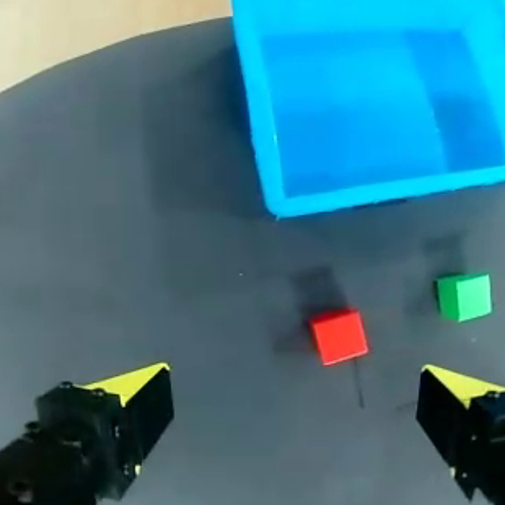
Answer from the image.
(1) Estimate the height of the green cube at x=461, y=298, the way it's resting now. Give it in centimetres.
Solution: 3.0 cm
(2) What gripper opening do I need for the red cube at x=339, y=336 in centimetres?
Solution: 3.3 cm
